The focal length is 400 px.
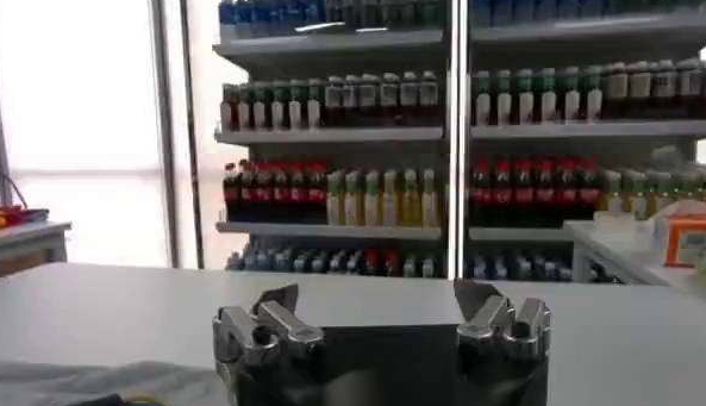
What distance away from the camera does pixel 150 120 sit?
232.7 centimetres

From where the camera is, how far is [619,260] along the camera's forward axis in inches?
32.27

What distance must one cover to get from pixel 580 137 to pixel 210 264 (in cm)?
201.6

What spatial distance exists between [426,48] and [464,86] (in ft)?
1.083

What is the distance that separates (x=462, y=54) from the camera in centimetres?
122.4

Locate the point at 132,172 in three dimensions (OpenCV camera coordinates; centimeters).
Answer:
(-131.4, -18.4, 239.7)

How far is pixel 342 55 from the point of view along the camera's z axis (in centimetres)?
157.0

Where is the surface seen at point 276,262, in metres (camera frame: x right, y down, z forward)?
(-0.298, 0.234, 1.558)

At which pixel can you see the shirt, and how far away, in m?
[80, 387], 0.397 m

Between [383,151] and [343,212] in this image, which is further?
[383,151]

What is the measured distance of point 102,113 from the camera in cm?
238.2

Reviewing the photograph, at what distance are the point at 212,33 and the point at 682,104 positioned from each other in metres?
2.110

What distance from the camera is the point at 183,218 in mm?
2341

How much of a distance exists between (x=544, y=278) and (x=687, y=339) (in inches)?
36.83

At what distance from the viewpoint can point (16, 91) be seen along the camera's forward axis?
2474 mm

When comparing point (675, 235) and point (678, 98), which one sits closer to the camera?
point (675, 235)

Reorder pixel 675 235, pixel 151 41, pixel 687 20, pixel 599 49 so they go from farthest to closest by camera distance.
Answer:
pixel 151 41 > pixel 599 49 > pixel 687 20 > pixel 675 235

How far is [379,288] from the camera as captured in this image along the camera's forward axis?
640 mm
